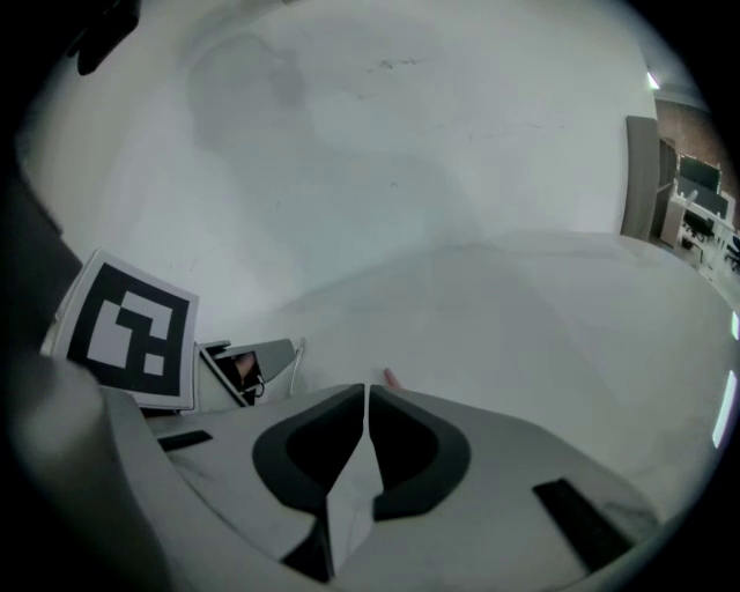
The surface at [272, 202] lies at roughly 9.4 inches from the camera.
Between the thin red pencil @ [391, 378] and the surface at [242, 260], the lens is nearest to the thin red pencil @ [391, 378].
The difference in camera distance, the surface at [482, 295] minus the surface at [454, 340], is 1.0 inches.
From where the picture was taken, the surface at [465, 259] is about 9.5 inches away.
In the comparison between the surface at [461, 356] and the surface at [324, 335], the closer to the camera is the surface at [461, 356].
